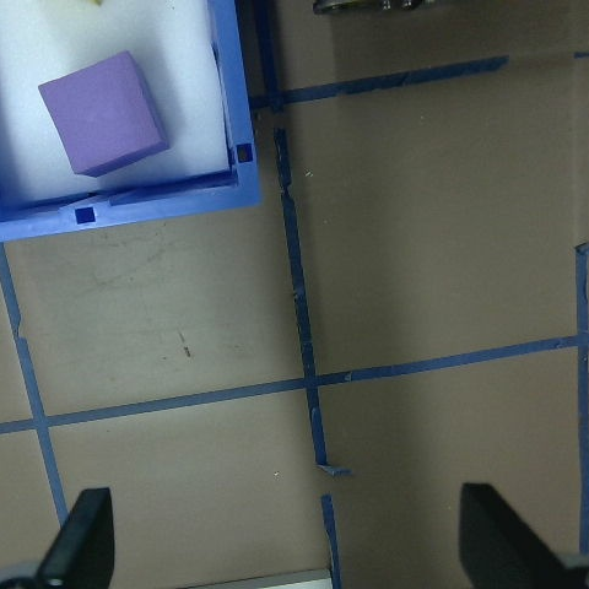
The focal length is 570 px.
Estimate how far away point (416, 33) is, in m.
0.43
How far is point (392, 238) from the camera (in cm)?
46.8
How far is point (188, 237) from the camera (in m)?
0.47
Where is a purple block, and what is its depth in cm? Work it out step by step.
Pixel: (102, 107)
Opposite edges: (60, 134), (151, 98)
Apparent size = sqrt((151 - 60)^2 + (134 - 98)^2) = 98 px
Actual size ≈ 6.2 cm
Depth = focal length * actual size / apparent size = 570 * 6.2 / 98 = 36.1 cm
